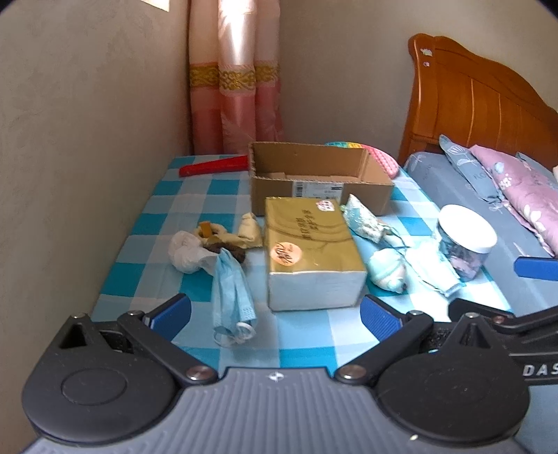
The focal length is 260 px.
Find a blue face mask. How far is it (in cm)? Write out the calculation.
Position in the image: (231, 297)
Opposite edges: (230, 252), (236, 343)
Apparent size = sqrt((236 - 230)^2 + (343 - 252)^2) = 91 px
Real size: about 8.6 cm
Depth = focal length * real size / apparent size = 260 * 8.6 / 91 = 24.6 cm
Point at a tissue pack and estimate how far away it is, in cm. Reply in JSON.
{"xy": [316, 268], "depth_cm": 23.9}
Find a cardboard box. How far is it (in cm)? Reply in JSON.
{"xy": [281, 169], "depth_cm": 48.7}
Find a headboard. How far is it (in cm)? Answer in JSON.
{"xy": [466, 96], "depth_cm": 91.4}
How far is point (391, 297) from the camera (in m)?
0.287
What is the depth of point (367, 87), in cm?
106.4
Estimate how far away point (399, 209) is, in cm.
44.7
